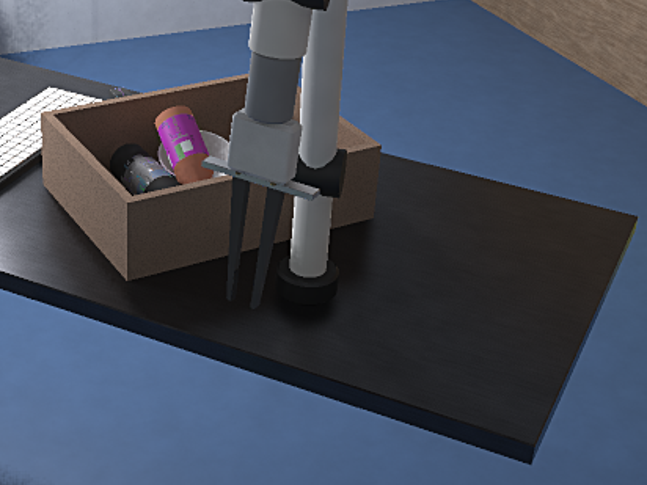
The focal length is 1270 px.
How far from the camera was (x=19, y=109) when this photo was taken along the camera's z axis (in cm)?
208.1

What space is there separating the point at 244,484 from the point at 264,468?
62mm

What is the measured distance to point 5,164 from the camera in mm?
1912

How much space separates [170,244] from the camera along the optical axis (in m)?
1.703

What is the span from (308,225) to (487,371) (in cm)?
28.6

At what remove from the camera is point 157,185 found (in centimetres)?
180.3

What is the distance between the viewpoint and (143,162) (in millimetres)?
1853

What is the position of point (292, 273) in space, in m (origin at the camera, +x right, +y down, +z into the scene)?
(-0.040, 0.041, 1.675)

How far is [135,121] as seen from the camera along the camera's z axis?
192.5cm

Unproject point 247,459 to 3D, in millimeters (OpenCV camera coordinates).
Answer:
(-151, 428, 2529)

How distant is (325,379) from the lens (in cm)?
154.7

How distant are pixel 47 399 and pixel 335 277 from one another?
1.154 m

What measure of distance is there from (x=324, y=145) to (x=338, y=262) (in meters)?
0.257

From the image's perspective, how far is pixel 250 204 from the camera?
1748mm

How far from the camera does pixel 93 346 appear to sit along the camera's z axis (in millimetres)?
2806

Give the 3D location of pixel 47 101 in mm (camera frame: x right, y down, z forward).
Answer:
(-463, -238, 2115)
